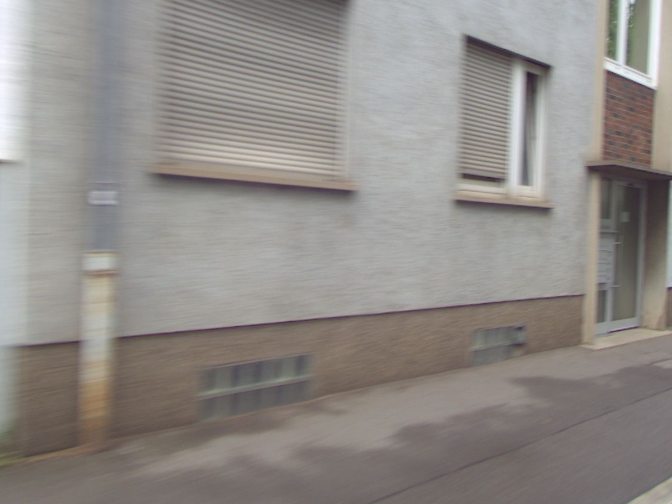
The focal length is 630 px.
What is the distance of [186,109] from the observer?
4.37 meters

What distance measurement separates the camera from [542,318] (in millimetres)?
7508

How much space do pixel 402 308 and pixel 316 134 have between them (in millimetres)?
1762

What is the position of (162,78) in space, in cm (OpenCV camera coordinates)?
(-118, -113, 423)

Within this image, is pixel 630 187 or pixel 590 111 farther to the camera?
pixel 630 187

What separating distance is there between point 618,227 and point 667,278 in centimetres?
156

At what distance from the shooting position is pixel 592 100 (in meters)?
8.03

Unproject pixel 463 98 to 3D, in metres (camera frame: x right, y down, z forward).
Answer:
(1.28, -1.50, 6.41)

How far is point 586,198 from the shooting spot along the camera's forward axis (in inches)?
318

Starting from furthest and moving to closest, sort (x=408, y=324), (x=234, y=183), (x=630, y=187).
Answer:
1. (x=630, y=187)
2. (x=408, y=324)
3. (x=234, y=183)

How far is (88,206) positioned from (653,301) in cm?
881

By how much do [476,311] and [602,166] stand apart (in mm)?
2904

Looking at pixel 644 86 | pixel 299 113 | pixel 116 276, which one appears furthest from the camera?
pixel 644 86

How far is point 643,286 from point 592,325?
220 cm

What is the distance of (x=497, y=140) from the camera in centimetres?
687

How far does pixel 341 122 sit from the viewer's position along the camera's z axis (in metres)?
5.36

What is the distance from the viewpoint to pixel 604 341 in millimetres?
8340

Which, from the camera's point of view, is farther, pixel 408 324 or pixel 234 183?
pixel 408 324

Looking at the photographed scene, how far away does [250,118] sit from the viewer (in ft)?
15.5

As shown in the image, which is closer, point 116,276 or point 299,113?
point 116,276

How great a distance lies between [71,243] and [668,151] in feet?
29.3

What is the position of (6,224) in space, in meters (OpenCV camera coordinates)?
(-1.94, -0.16, 3.65)

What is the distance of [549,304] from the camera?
7.62 m
